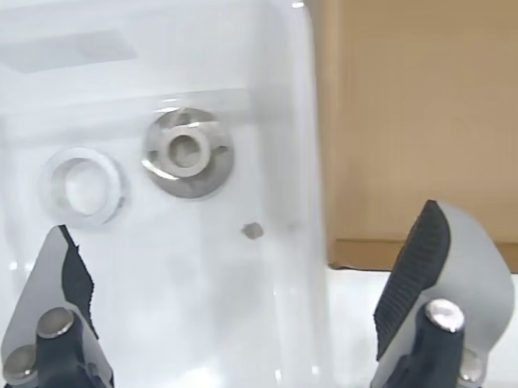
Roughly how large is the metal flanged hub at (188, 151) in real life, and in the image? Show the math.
Physical size ~ 5.9 cm
Endpoints: (183, 198), (194, 108)
Apparent size = sqrt((194 - 183)**2 + (198 - 108)**2) = 91 px
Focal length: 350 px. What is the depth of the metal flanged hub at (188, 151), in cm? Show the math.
Depth = focal length * physical size / apparent size = 350 * 5.9 / 91 = 22.7 cm
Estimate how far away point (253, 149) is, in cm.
22.7
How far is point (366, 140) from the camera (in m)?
0.228
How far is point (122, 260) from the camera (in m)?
0.230
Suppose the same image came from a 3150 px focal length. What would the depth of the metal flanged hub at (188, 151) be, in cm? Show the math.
Depth = focal length * physical size / apparent size = 3150 * 5.9 / 91 = 204.2 cm
